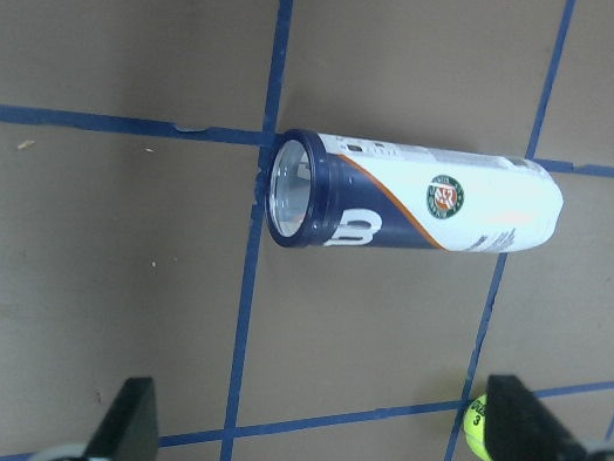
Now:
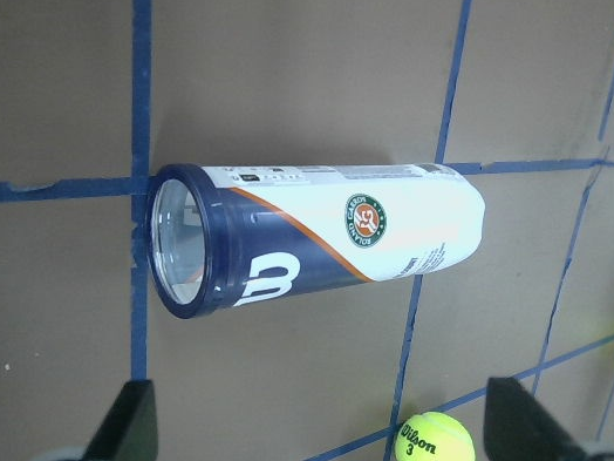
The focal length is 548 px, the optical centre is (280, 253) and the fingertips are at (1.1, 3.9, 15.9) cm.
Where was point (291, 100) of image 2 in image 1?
[397, 90]
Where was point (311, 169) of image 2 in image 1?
[407, 148]
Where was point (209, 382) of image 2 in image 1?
[300, 314]
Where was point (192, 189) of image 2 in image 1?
[307, 148]
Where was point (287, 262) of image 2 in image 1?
[372, 218]
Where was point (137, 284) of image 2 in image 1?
[255, 218]
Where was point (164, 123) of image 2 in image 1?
[292, 95]
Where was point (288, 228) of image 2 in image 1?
[376, 191]
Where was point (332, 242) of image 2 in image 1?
[411, 209]
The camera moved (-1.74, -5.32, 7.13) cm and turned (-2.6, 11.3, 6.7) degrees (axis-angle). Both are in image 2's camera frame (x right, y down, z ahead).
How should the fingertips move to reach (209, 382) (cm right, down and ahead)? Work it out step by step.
Same point in image 1: (300, 314)
Lens distortion: small
Without the rotation = (300, 314) rotated by (2.6, -11.3, -6.7) degrees = (197, 293)
Shift in y = 293 - 382 = -89 px
Pixels from centre = 293 - 253 = 40 px
Depth = (focal length * move down - pixels from centre * move ahead) / shift = (548 * (-5.32) - 40 * 7.13) / (-89) = (-2915.36 - 285.2) / (-89) = -3200.56 / (-89) = 36.0 cm
Right of the camera = (x - centre x) * depth / focal length = (209 - 280) * 36.0 / 548 = -4.7 cm
Down from the camera = (y - centre y) * depth / focal length = (382 - 253) * 36.0 / 548 = 8.5 cm
From the fingertips = (right, down, depth) - fingertips = (-4.7, 8.5, 36.0) - (1.1, 3.9, 15.9) = (-5.8, 4.6, 20.1) cm
Would closing now pinch that exact spot? no
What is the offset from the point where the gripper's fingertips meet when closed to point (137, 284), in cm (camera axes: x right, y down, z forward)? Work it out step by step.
Same point in image 1: (255, 218)
Lens distortion: small
Without the rotation = (255, 218) rotated by (2.6, -11.3, -6.7) degrees = (139, 201)
Shift in y = 201 - 284 = -83 px
Pixels from centre = 201 - 253 = -52 px
Depth = (focal length * move down - pixels from centre * move ahead) / shift = (548 * (-5.32) - (-52) * 7.13) / (-83) = (-2915.36 - (-370.76)) / (-83) = -2544.6 / (-83) = 30.7 cm
Right of the camera = (x - centre x) * depth / focal length = (137 - 280) * 30.7 / 548 = -8.0 cm
Down from the camera = (y - centre y) * depth / focal length = (284 - 253) * 30.7 / 548 = 1.7 cm
From the fingertips = (right, down, depth) - fingertips = (-8.0, 1.7, 30.7) - (1.1, 3.9, 15.9) = (-9.1, -2.2, 14.8) cm
Would closing now pinch that exact spot? no
